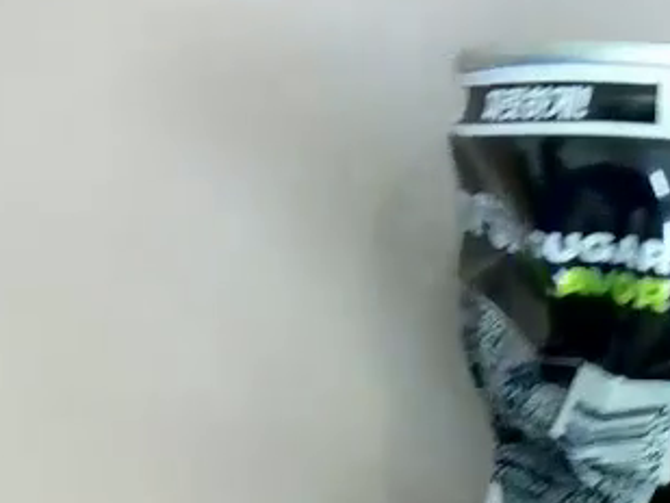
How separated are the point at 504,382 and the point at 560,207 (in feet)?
0.080

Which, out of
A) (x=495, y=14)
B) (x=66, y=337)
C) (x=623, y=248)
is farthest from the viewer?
(x=66, y=337)

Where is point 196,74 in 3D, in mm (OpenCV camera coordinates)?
(-25, -31, 136)

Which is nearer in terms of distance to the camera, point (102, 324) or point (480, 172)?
point (480, 172)

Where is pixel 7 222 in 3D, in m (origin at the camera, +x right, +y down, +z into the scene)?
(-0.064, -0.007, 0.146)

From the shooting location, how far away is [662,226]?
0.073 metres

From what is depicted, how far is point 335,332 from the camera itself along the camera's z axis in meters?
0.139

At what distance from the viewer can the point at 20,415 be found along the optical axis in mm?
152

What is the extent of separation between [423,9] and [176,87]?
45 millimetres

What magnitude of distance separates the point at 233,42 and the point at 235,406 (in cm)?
6.6

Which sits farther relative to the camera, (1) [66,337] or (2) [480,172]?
(1) [66,337]

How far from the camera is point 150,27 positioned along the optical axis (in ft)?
0.446

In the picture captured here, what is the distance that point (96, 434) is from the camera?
15.0 centimetres

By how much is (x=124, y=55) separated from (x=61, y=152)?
0.071ft

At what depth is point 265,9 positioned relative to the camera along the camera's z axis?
0.132 metres

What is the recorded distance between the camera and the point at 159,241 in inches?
5.57

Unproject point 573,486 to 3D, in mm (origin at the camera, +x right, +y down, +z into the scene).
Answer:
(29, 28, 89)

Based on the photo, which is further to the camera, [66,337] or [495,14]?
[66,337]

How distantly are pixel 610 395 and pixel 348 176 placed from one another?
6.8 centimetres

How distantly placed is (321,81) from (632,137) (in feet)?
0.227

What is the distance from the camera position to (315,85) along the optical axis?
0.133 meters

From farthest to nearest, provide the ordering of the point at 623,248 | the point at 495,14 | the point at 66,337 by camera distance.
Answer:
1. the point at 66,337
2. the point at 495,14
3. the point at 623,248

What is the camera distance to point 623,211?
7.5cm
